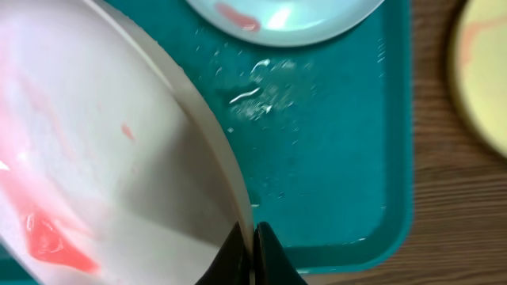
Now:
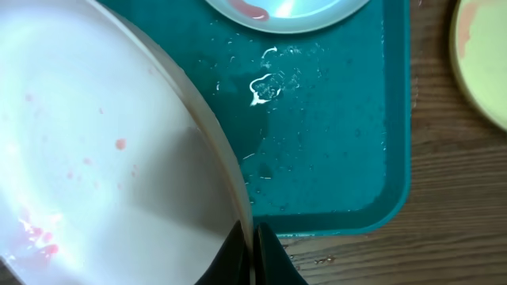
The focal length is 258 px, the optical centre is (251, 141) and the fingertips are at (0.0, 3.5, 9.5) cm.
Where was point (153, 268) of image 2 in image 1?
out of view
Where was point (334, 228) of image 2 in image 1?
[330, 264]
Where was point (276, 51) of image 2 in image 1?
[268, 65]
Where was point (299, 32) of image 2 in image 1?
[292, 46]
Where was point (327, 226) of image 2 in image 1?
[322, 261]
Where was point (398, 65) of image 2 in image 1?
[397, 85]
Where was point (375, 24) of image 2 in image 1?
[372, 41]
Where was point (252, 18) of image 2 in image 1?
[242, 28]
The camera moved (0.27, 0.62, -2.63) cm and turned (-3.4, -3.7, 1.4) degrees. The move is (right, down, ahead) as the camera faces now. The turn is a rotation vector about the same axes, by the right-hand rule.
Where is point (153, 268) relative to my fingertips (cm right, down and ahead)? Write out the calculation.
Same point in image 1: out of view, so can't triangulate
Depth ≈ 13.5 cm
Right of the camera = (x − centre x) × depth ÷ focal length = (153 − 251) × 13.5 ÷ 258 = -5.1 cm
Down from the camera = (y − centre y) × depth ÷ focal length = (268 − 141) × 13.5 ÷ 258 = 6.6 cm
From the fingertips = (right, down, depth) − fingertips = (-5.1, 6.6, 13.5) − (0.0, 3.5, 9.5) = (-5.1, 3.1, 4.0) cm
Would the fingertips close on that exact spot? no
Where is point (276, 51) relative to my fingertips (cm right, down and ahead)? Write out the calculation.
Same point in image 1: (268, 65)
Lens distortion: small
Without the rotation = (268, 65) rotated by (3.4, 3.7, -1.4) degrees = (283, 47)
Parallax in x = 283 − 276 = 7 px, too small to triangulate
Depth ≈ 23.1 cm
Right of the camera = (x − centre x) × depth ÷ focal length = (276 − 251) × 23.1 ÷ 258 = 2.2 cm
Down from the camera = (y − centre y) × depth ÷ focal length = (51 − 141) × 23.1 ÷ 258 = -8.1 cm
From the fingertips = (right, down, depth) − fingertips = (2.2, -8.1, 23.1) − (0.0, 3.5, 9.5) = (2.2, -11.6, 13.6) cm
Would the fingertips close on that exact spot? no
